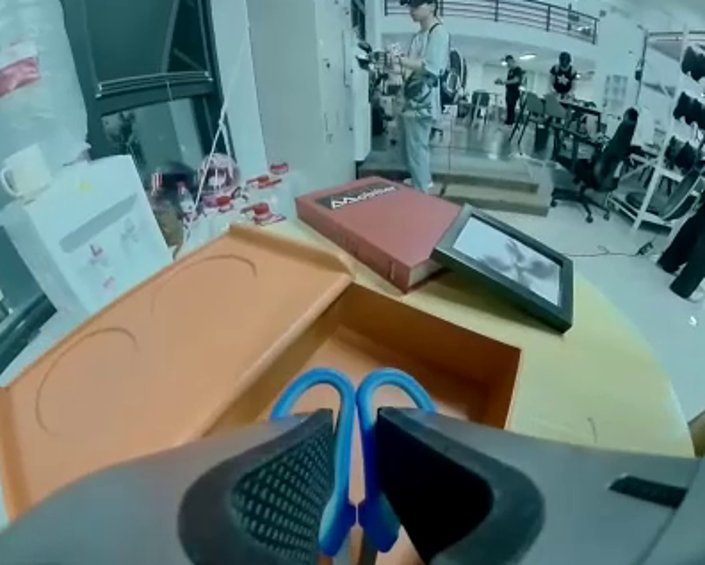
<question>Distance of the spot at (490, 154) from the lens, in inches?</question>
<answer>I'd say 104.8 inches.</answer>
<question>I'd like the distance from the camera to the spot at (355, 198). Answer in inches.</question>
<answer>Roughly 15.3 inches.</answer>
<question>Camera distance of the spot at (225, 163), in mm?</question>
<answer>I'd estimate 1351 millimetres.</answer>
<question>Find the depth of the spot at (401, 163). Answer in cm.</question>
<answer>Maybe 242.1 centimetres.</answer>
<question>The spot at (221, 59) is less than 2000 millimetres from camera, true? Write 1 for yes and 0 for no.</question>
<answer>1</answer>
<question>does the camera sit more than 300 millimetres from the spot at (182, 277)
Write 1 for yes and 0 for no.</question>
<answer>0</answer>
